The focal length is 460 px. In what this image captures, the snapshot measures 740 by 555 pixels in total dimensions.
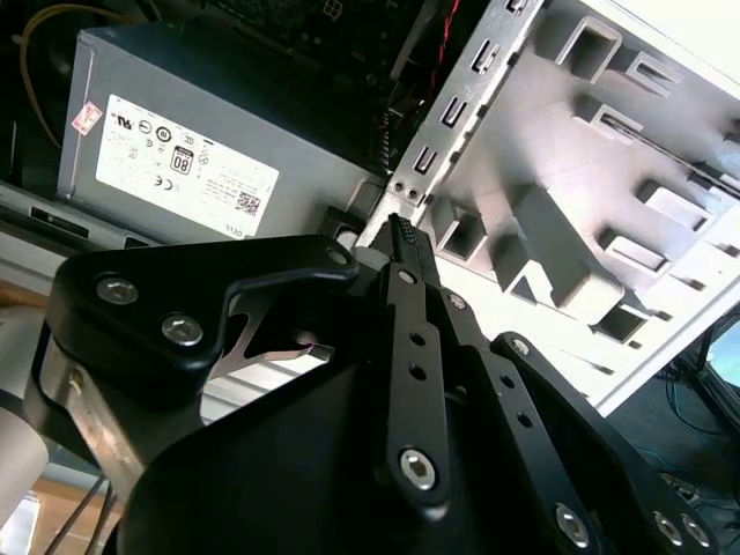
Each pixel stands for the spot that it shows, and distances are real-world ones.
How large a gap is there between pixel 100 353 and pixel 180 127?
153mm

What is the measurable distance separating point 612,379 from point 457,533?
0.48 meters

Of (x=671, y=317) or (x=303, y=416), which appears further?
(x=671, y=317)

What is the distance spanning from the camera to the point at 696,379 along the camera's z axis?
1.09m

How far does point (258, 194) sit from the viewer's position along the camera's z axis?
8.42 inches

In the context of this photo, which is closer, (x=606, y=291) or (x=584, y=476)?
(x=584, y=476)

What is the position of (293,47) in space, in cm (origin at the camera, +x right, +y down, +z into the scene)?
(-5.1, -15.3, 30.9)

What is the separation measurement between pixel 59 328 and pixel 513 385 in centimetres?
8.6

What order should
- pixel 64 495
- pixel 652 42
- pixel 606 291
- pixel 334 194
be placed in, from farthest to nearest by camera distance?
pixel 64 495 > pixel 652 42 > pixel 606 291 > pixel 334 194

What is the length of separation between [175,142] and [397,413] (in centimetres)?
17.7

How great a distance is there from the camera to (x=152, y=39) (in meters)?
0.21

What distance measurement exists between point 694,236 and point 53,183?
0.46 m

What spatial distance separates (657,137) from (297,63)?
269 millimetres

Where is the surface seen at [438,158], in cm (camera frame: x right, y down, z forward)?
(2.9, -4.7, 18.7)

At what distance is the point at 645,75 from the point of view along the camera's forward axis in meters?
0.30

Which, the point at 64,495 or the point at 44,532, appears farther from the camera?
the point at 44,532

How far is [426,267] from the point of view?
140 mm

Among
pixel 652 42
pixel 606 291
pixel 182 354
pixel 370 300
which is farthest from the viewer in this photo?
pixel 652 42

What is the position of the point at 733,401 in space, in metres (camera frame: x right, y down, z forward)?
(0.990, 0.347, 1.228)

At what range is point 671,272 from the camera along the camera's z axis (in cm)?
40.7

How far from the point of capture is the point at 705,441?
5.414 feet

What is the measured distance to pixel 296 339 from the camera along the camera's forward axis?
0.367 feet

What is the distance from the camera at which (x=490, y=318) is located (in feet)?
1.44
